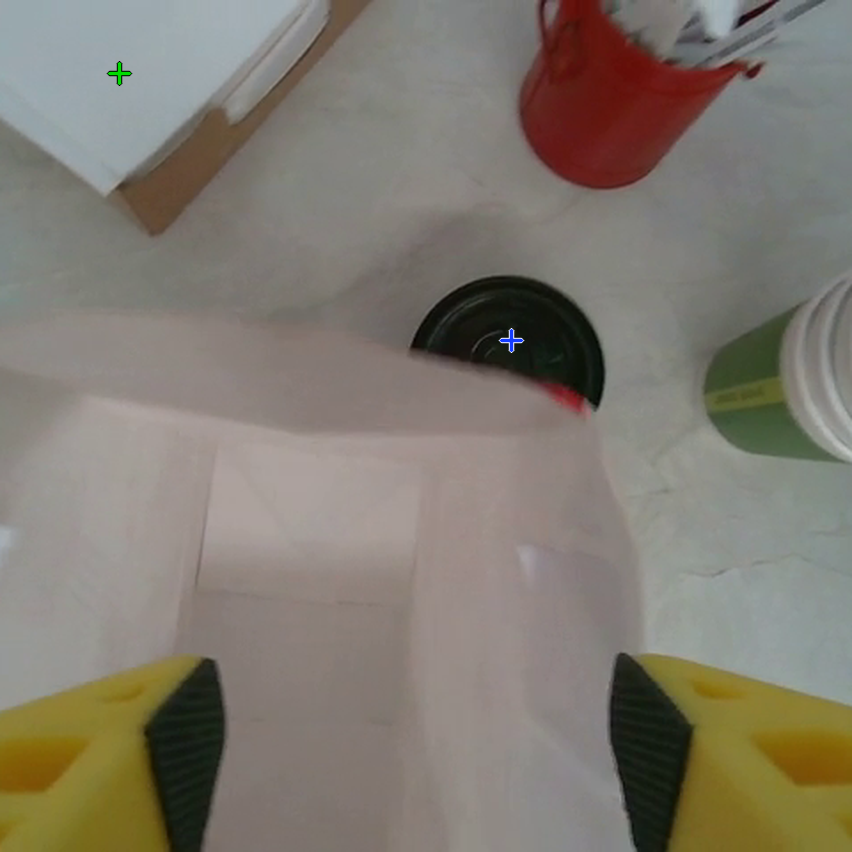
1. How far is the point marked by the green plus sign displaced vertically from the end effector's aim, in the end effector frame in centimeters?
8.0 cm up.
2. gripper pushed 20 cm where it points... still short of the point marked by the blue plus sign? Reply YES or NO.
YES
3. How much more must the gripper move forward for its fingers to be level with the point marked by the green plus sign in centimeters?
28.2 cm more.
